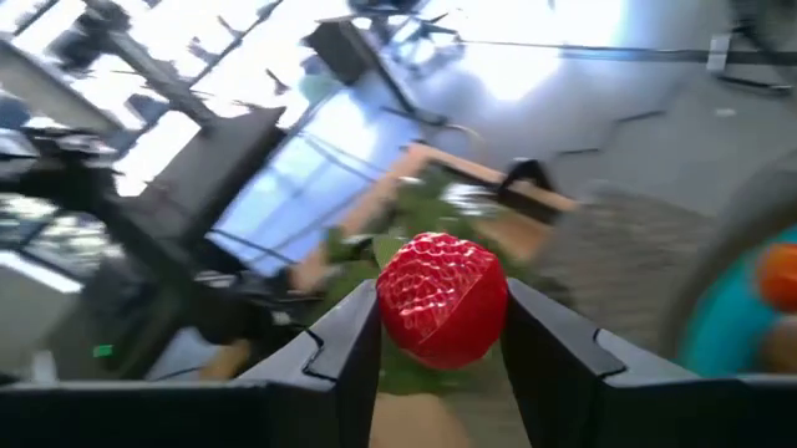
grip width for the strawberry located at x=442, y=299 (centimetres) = 3.0
